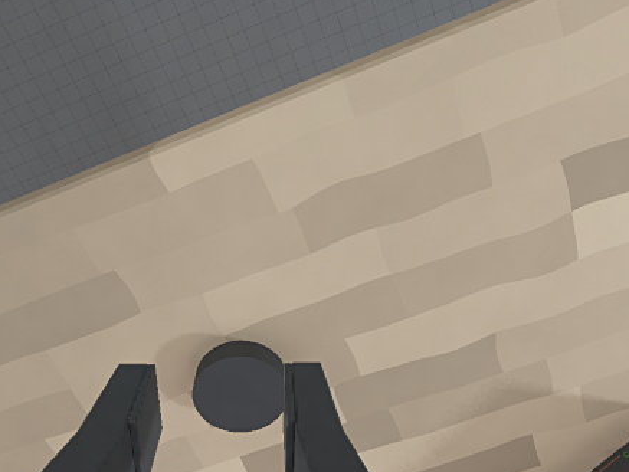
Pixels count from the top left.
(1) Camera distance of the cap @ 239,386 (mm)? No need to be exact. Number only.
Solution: 218
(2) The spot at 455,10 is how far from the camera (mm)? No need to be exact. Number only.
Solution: 756
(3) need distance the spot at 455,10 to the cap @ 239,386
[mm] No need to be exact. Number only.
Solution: 753
